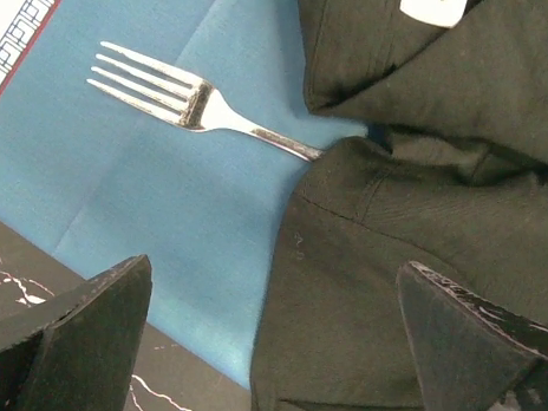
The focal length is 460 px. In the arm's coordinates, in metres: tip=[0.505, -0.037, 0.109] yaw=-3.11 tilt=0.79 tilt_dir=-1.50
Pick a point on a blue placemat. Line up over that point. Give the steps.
Blue placemat: pixel (138, 191)
Where the gripper would land: (283, 231)
Gap right in the image ≈ -0.075 m
Gap up in the image ≈ 0.018 m
Image right, in the arm's axes = (cos(yaw), sin(yaw)) = (cos(-3.11), sin(-3.11)) = (-1.000, -0.032)
Image up, in the arm's axes = (-sin(yaw), cos(yaw)) = (0.032, -1.000)
Move = gap right · image right + gap up · image up = -0.075 · (-1.000, -0.032) + 0.018 · (0.032, -1.000) = (0.076, -0.016) m
Target = tip + move = (0.505, -0.037) + (0.076, -0.016) = (0.581, -0.053) m
Distance to move = √(0.076² + (-0.016)²) = 0.078 m
Lined up before moving (within 0.02 m)? 0.078 ≥ 0.02, so no
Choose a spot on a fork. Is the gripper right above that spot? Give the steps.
Fork: pixel (186, 103)
Where the gripper would land: (283, 231)
Gap right in the image ≈ -0.050 m
Gap up in the image ≈ 0.064 m
Image right, in the arm's axes = (cos(yaw), sin(yaw)) = (cos(-3.11), sin(-3.11)) = (-1.000, -0.032)
Image up, in the arm's axes = (-sin(yaw), cos(yaw)) = (0.032, -1.000)
Move = gap right · image right + gap up · image up = -0.050 · (-1.000, -0.032) + 0.064 · (0.032, -1.000) = (0.052, -0.062) m
Target = tip + move = (0.505, -0.037) + (0.052, -0.062) = (0.557, -0.099) m
Distance to move = √(0.052² + (-0.062)²) = 0.081 m
Lined up (within 0.02 m)? 0.081 ≥ 0.02, so no
